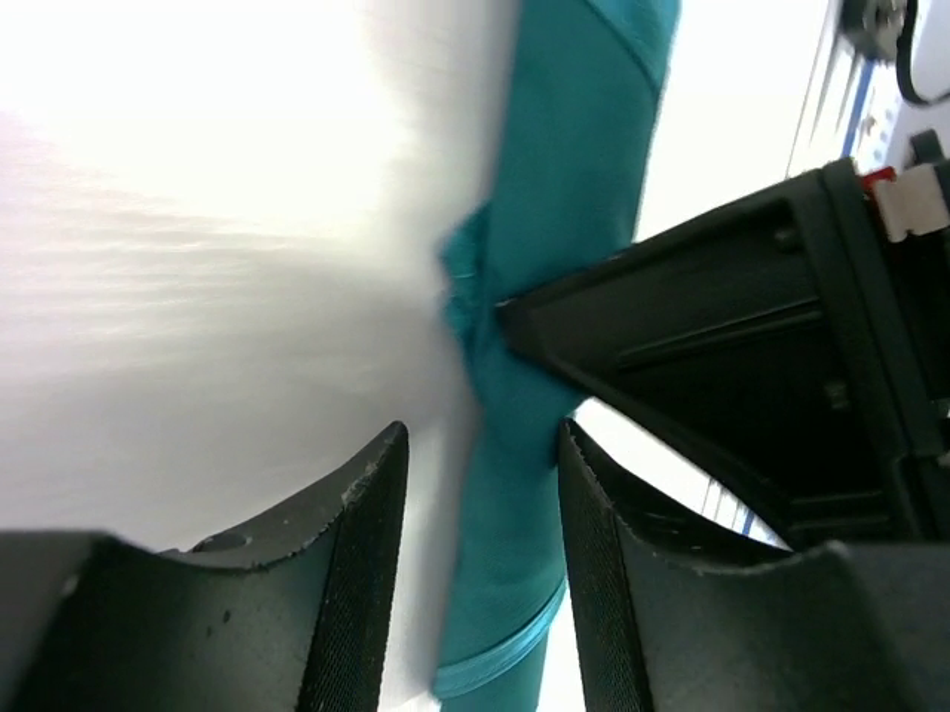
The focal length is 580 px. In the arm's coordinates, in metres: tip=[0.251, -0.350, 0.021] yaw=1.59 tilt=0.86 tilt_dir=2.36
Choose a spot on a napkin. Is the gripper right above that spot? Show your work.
Napkin: at (579, 134)
Where the gripper would land: (441, 412)
Offset right in the image ≈ 0.028 m
Offset up in the image ≈ 0.071 m
Image right, in the arm's axes = (cos(yaw), sin(yaw)) = (cos(1.59), sin(1.59)) = (-0.019, 1.000)
Image up, in the arm's axes = (-sin(yaw), cos(yaw)) = (-1.000, -0.019)
Move = offset right × image right + offset up × image up = 0.028 × (-0.019, 1.000) + 0.071 × (-1.000, -0.019) = (-0.072, 0.027) m
Target = tip + move = (0.251, -0.350) + (-0.072, 0.027) = (0.179, -0.323) m
Length of the move = √((-0.072)² + 0.027²) = 0.077 m
Lined up (within 0.02 m)? 0.077 ≥ 0.02, so no
